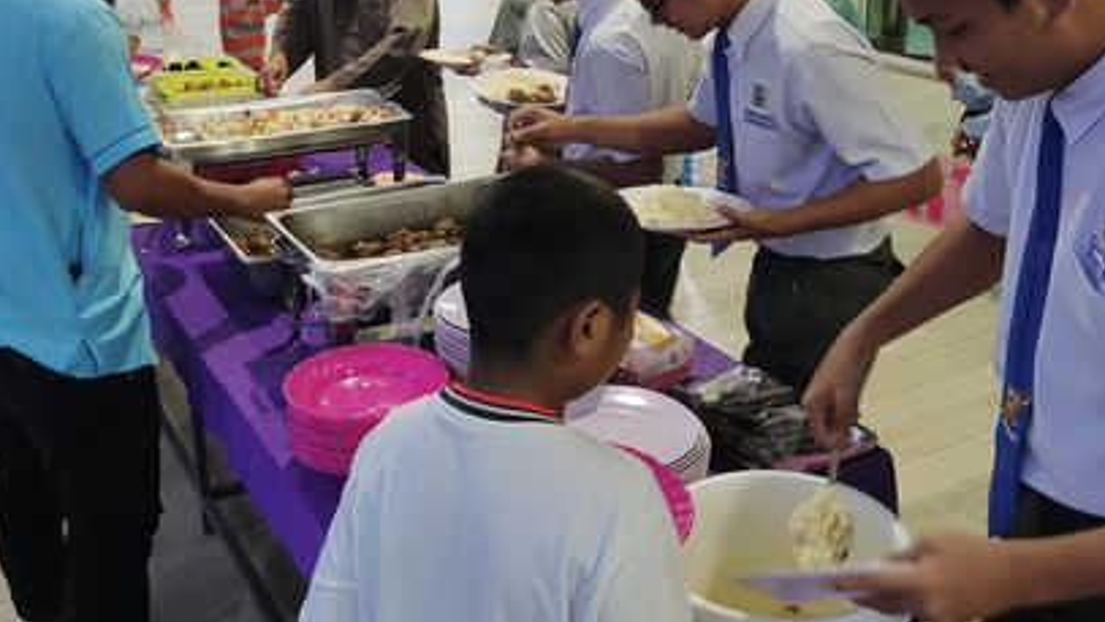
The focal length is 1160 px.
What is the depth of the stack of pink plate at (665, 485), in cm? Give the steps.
Opposite edges: (619, 443), (685, 542)
True size ~ 12.8 cm
Apparent size = sqrt((685 - 619)**2 + (542 - 443)**2) = 119 px
Depth = focal length * true size / apparent size = 1160 * 12.8 / 119 = 124.8 cm
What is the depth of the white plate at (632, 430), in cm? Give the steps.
Opposite edges: (569, 406), (705, 465)
True size ~ 18.9 cm
Apparent size = sqrt((705 - 569)**2 + (465 - 406)**2) = 148 px
Depth = focal length * true size / apparent size = 1160 * 18.9 / 148 = 148.1 cm
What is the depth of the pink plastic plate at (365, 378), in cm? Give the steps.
Opposite edges: (283, 382), (447, 382)
True size ~ 23.5 cm
Apparent size = 447 - 283 = 164 px
Depth = focal length * true size / apparent size = 1160 * 23.5 / 164 = 166.2 cm
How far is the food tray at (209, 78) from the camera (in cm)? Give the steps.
Opposite edges: (147, 83), (259, 76)
True size ~ 32.2 cm
Apparent size = sqrt((259 - 147)**2 + (83 - 76)**2) = 112 px
Depth = focal length * true size / apparent size = 1160 * 32.2 / 112 = 333.5 cm
